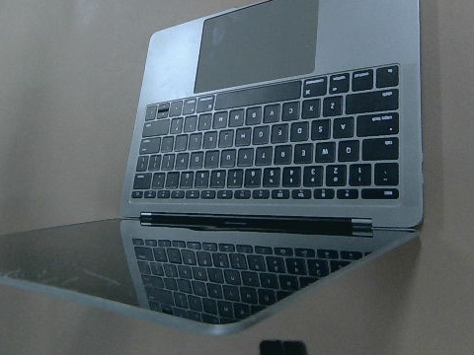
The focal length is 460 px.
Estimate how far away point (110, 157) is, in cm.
52.6
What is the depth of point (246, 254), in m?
0.25
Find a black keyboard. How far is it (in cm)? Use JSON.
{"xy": [315, 137], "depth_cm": 36.3}
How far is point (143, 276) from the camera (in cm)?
20.3
